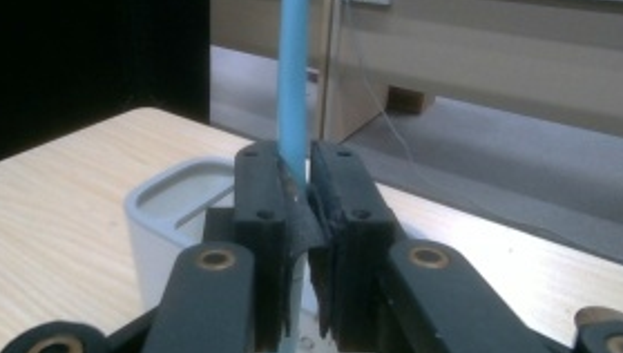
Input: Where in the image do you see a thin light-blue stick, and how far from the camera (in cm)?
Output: (291, 48), 10.0cm
